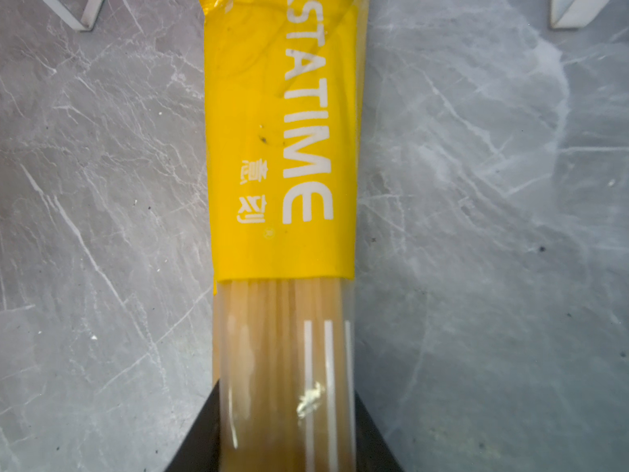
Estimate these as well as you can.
Gripper-to-long yellow spaghetti bag near (283,49) alignment offset, please. Give it in cm. Positive means right and up. (-0.3, +10.0)
Forward gap along the tool axis between gripper tips and the long yellow spaghetti bag near (283,49) in cm? 5.1
